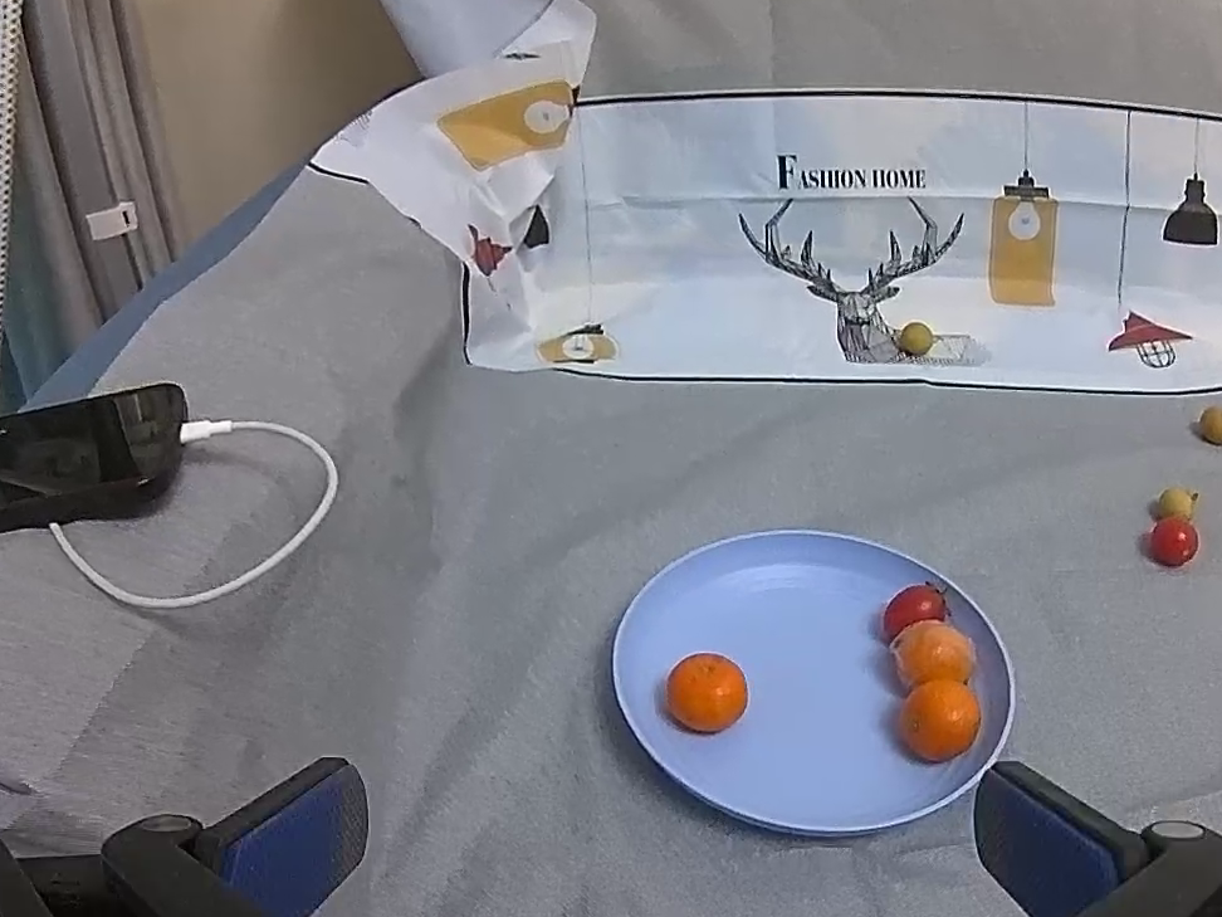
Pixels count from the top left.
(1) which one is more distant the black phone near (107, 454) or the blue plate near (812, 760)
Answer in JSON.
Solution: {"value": "blue plate"}
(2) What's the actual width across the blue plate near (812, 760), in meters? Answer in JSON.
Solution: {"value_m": 0.195}
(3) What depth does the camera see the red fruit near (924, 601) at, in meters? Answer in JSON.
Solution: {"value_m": 0.472}
